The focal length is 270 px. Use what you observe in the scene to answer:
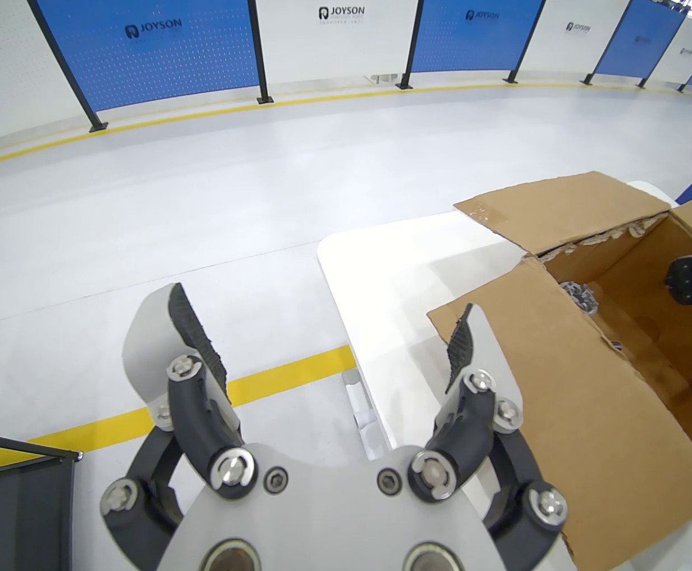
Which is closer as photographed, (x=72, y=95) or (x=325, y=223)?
(x=325, y=223)

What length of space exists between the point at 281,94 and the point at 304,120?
50.6cm

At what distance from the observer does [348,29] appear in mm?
2228

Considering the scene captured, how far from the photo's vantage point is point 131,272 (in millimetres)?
1201

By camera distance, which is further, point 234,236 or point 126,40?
point 126,40

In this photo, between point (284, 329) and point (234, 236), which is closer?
point (284, 329)

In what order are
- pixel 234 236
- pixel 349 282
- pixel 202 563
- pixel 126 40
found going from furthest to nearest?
pixel 126 40 → pixel 234 236 → pixel 349 282 → pixel 202 563

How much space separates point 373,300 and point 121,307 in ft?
4.025

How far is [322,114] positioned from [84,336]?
7.446 ft

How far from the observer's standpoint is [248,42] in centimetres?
203.9

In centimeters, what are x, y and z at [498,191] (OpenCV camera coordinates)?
(19.8, -12.2, 35.7)

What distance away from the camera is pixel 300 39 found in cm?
215.8

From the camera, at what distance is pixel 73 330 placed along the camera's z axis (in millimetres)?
1003

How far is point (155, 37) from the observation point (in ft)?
5.840

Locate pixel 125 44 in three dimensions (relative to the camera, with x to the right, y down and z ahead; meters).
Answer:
(-1.591, -1.753, 1.725)

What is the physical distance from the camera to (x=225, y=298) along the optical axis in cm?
116.4

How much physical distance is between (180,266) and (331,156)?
1261 mm

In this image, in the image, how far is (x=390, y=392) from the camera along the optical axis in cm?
33.5

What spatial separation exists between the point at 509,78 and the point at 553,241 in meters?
4.101

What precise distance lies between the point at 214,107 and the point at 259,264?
6.169 ft

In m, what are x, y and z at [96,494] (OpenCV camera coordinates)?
(-0.775, 0.651, 0.706)

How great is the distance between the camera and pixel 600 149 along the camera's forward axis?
238.7 centimetres

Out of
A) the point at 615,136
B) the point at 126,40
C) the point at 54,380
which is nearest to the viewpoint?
the point at 54,380
